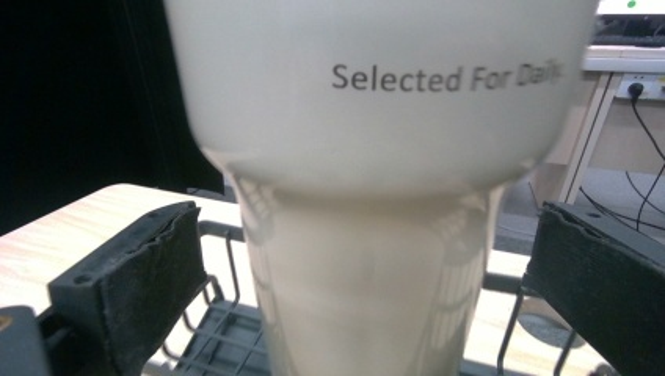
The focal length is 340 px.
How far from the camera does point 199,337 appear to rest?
0.22m

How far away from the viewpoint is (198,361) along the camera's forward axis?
0.689 ft

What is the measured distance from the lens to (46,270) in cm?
32.6

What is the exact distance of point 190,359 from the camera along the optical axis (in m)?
0.21

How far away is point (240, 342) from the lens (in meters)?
0.22

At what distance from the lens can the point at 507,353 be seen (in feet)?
0.80

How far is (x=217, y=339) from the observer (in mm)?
219

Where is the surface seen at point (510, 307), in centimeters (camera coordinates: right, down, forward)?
(14.8, 10.0, 28.0)

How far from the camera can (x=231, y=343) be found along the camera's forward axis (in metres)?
0.22

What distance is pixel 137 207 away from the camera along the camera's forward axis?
0.43 meters
